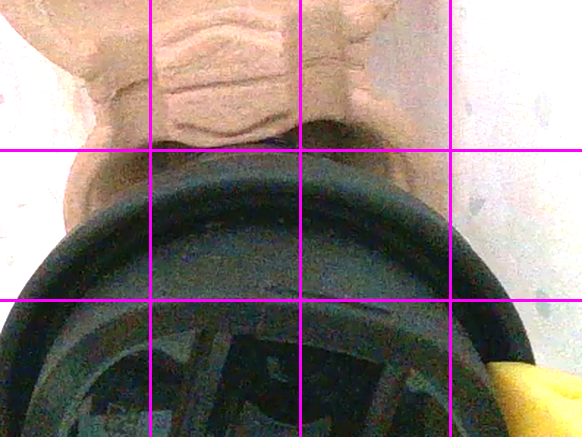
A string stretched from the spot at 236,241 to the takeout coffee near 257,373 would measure 19 mm.
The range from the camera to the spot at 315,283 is 77 mm.
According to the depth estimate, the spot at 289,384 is 78 mm from the camera.
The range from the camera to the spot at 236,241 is 84 mm.
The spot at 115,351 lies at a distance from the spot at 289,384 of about 23 mm.
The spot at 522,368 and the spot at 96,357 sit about 62 mm from each other.
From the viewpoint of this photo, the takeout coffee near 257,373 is 77 mm away.
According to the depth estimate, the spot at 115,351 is 74 mm from the camera.
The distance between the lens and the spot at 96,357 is 74 mm.
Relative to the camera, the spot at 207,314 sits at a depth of 72 mm.
